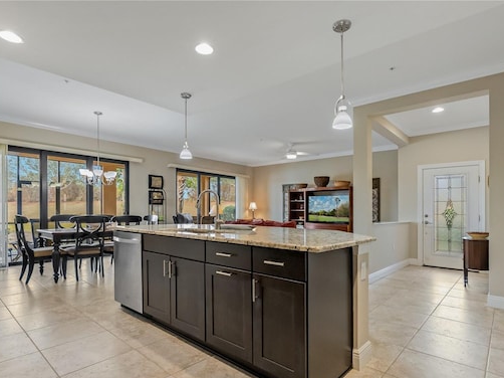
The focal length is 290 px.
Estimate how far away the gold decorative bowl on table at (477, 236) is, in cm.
402.3
